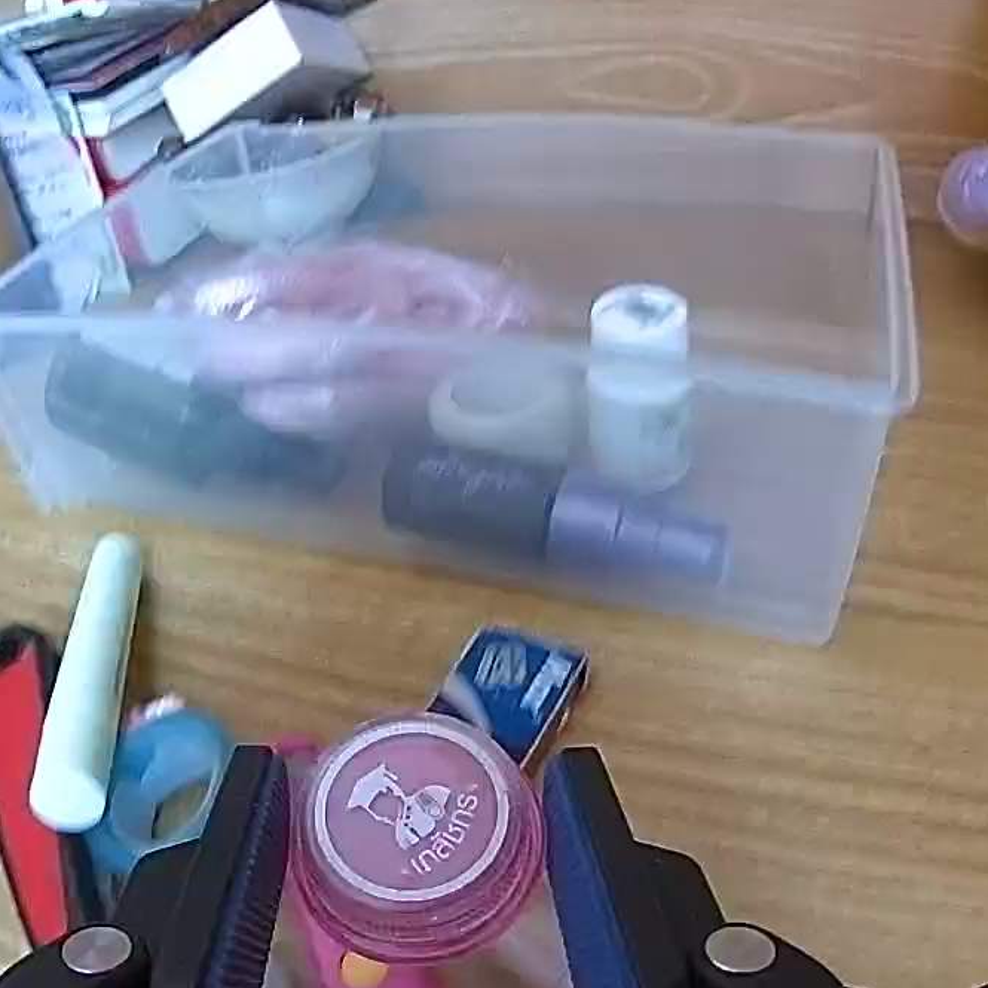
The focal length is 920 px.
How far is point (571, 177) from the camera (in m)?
0.305
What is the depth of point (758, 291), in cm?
30.4
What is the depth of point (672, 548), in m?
0.203
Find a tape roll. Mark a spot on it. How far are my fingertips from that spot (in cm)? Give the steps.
Where the fingertips would meet: at (415, 806), depth: about 12.9 cm
Tape roll: at (486, 407), depth: about 19.5 cm
Forward = object depth - fingertip depth = 19.5 - 12.9 = 6.6 cm
Right of the fingertips: about 1.6 cm
Down from the fingertips: about -6.8 cm
Distance = sqrt(forward^2 + right^2 + down^2) = sqrt(6.6^2 + 1.6^2 + (-6.8)^2) = 9.6 cm
